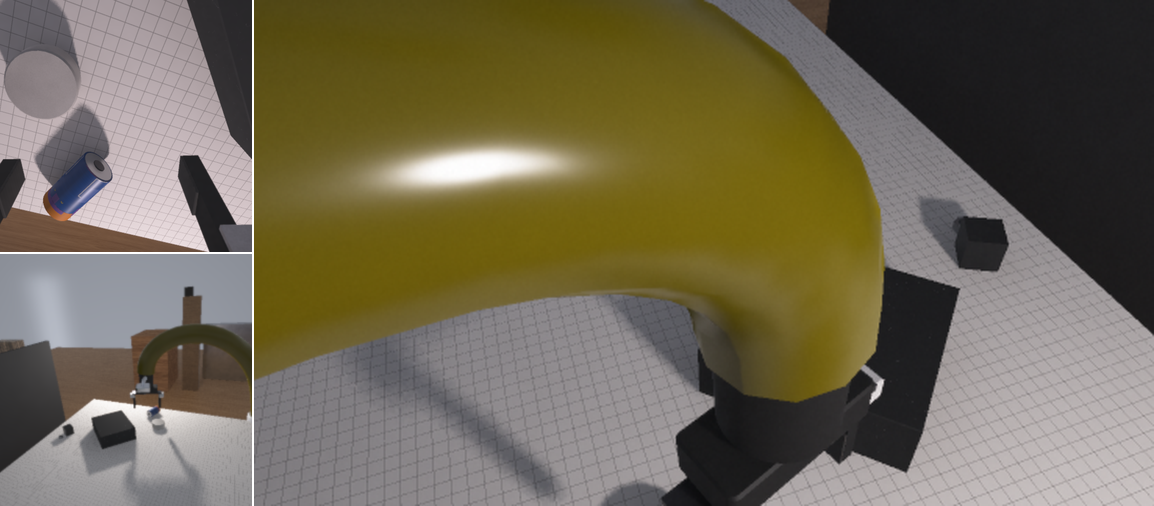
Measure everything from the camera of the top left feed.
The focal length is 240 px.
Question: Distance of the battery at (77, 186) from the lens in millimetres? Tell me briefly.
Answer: Its depth is about 201 millimeters.

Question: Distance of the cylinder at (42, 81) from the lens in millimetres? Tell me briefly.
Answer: Its depth is about 169 millimeters.

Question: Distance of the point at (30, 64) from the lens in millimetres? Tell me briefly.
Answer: Its depth is about 163 millimeters.

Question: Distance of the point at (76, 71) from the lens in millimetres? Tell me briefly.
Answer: Its depth is about 175 millimeters.

